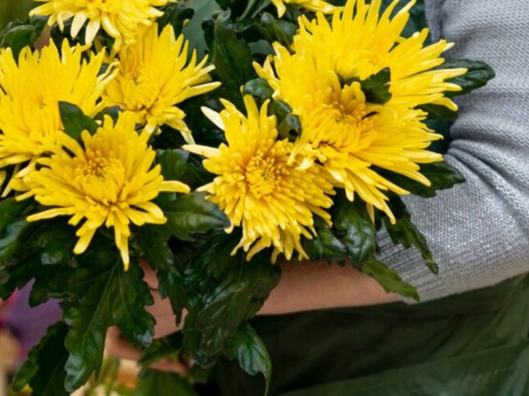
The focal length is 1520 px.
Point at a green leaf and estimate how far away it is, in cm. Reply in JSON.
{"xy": [100, 308], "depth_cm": 118.5}
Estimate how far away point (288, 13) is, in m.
1.216
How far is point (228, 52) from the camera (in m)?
1.204
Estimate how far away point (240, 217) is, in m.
1.121
